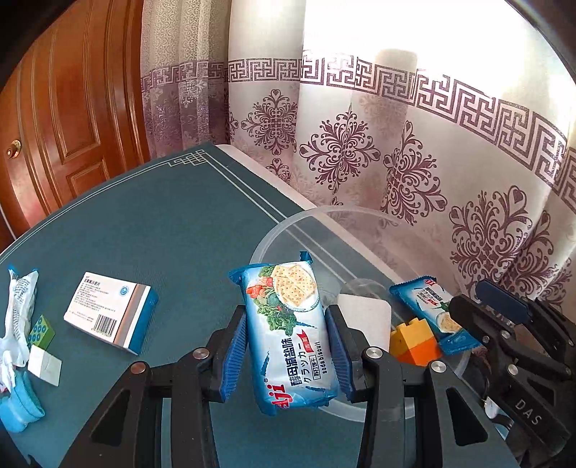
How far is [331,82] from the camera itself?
0.205 meters

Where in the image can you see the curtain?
[396,143]

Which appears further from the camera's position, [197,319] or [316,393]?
[197,319]

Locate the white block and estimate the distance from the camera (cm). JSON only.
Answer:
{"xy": [365, 317], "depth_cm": 15.5}

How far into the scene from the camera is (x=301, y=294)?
0.116 metres

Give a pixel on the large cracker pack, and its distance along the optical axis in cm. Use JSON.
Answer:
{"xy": [291, 334], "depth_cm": 10.3}

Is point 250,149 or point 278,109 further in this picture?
point 250,149

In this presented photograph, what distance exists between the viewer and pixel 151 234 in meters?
0.242

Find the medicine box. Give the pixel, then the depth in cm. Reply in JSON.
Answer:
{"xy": [111, 317], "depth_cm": 14.3}

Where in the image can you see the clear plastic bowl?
(288, 230)

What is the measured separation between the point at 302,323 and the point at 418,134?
22.5cm

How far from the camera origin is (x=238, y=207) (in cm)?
28.9

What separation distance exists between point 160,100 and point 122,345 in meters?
0.495

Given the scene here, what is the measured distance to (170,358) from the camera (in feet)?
0.495

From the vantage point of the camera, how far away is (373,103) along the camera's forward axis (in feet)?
0.817

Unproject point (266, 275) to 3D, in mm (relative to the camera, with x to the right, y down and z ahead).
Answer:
(-13, 12, 121)

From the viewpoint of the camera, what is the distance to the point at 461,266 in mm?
193

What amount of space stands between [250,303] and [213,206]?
0.216 m

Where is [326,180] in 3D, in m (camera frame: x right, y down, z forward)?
(0.054, -0.105, 0.308)

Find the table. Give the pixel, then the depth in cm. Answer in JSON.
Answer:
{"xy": [172, 230], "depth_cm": 25.1}

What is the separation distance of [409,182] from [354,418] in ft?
0.795

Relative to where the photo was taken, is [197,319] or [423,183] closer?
[197,319]

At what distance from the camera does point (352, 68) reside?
19.4cm
